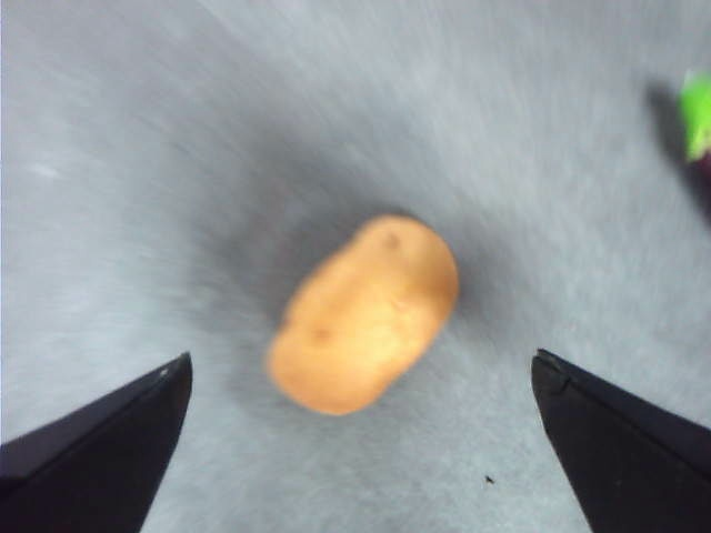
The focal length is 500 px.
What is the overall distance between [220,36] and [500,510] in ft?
1.01

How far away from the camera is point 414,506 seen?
0.24m

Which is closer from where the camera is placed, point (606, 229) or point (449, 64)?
point (606, 229)

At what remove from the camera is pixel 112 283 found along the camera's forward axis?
11.74 inches

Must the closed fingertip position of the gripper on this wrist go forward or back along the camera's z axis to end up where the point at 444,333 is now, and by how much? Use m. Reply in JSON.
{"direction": "forward", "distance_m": 0.118}

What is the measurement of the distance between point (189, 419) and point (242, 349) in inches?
1.85

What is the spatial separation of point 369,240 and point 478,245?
0.06 meters

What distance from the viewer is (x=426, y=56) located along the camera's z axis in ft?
0.92

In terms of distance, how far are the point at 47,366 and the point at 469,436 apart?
24.4cm

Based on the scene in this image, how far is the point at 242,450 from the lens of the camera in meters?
0.26

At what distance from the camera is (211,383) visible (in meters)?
0.27

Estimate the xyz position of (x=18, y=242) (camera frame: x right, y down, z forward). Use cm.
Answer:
(-21.7, -1.6, 31.8)

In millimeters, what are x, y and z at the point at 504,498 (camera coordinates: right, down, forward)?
(64, 106, 232)

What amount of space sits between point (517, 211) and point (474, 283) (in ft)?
0.14

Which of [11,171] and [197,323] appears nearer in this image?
[197,323]

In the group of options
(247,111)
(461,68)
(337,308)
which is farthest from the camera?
(247,111)

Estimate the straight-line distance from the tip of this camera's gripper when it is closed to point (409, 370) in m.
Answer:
0.12

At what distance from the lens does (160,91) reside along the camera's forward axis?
1.034 feet

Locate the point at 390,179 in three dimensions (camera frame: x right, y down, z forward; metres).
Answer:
(0.014, -0.047, 0.271)

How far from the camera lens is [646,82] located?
0.25m

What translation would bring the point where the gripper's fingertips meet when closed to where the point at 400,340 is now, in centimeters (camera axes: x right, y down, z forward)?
(1.5, 0.4, 7.7)

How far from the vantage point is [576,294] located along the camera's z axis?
24.1cm

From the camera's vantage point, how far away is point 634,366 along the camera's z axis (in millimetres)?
229

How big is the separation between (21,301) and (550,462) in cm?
31.2

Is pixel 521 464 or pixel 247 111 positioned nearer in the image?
pixel 521 464

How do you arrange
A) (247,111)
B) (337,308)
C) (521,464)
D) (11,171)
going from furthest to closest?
1. (11,171)
2. (247,111)
3. (521,464)
4. (337,308)

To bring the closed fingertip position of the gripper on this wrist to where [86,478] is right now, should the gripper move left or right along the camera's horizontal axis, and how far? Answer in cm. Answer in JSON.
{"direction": "left", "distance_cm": 4.8}
